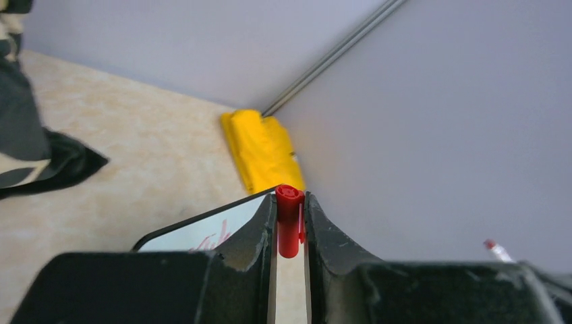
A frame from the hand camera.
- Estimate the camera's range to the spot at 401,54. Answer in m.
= 0.837
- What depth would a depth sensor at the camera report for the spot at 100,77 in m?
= 0.600
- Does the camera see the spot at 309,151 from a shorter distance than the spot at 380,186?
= Nope.
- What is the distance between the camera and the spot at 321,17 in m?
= 0.803
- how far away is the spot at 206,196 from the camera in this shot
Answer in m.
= 0.645
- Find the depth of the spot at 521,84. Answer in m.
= 0.683
